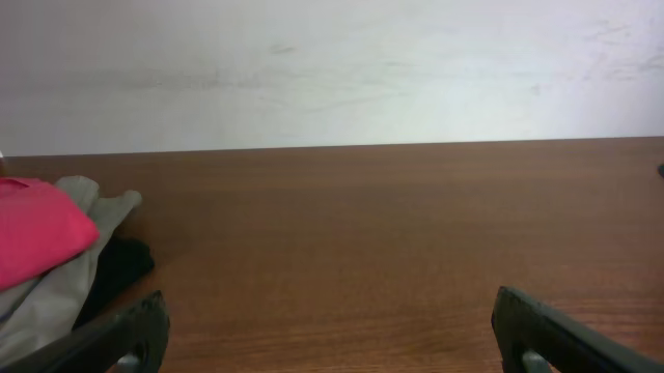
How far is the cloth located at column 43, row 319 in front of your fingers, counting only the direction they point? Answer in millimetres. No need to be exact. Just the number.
104
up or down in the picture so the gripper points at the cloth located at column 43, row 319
down
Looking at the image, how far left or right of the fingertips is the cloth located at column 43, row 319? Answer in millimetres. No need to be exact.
left: 210
